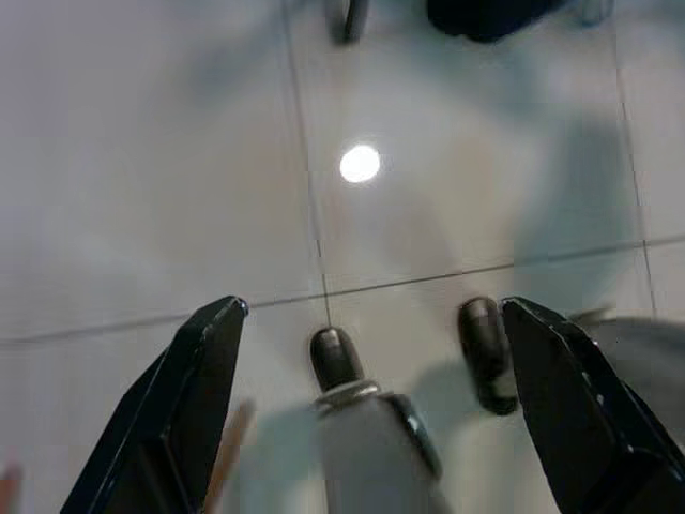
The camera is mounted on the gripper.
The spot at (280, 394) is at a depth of 23.4 in.
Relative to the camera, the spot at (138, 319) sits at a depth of 22.6 in.
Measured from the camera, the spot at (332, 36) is 24.6 in away.
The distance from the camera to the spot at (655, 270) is 27.1 in.
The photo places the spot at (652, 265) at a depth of 27.0 in.
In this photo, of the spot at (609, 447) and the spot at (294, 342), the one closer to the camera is the spot at (609, 447).
